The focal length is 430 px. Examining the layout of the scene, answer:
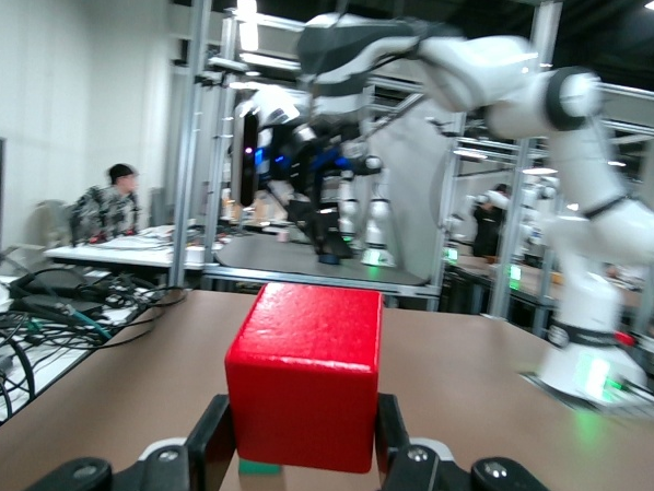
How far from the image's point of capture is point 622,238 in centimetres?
76.8

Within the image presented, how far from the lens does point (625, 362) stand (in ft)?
2.864

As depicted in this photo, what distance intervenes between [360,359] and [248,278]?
1926 millimetres

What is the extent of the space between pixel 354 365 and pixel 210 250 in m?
2.077

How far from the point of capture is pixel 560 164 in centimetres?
76.9

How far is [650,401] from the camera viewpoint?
2.853ft

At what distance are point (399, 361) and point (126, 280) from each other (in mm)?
865

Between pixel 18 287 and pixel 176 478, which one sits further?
pixel 18 287

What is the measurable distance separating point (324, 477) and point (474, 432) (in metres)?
0.295

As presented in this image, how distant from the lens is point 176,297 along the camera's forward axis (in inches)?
51.12

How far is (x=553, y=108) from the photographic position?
2.167 feet

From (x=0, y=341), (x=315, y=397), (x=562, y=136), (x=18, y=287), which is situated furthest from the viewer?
(x=18, y=287)

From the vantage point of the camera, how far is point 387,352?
1054 mm

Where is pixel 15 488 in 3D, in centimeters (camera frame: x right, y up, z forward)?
(-32.9, -25.7, 44.2)

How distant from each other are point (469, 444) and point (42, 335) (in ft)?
2.716

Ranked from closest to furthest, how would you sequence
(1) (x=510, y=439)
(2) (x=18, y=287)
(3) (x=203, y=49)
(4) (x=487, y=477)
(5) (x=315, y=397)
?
(4) (x=487, y=477), (5) (x=315, y=397), (1) (x=510, y=439), (2) (x=18, y=287), (3) (x=203, y=49)

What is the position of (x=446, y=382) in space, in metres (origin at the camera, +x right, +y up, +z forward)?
(0.255, -0.292, 0.892)

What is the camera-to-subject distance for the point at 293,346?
0.461 feet

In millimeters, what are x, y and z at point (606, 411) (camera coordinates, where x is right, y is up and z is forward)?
(559, -333, 828)

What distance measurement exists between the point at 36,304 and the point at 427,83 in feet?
3.188

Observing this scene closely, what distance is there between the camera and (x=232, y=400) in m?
0.143

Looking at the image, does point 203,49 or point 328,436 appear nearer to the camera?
point 328,436

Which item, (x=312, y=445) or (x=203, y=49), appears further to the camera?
(x=203, y=49)
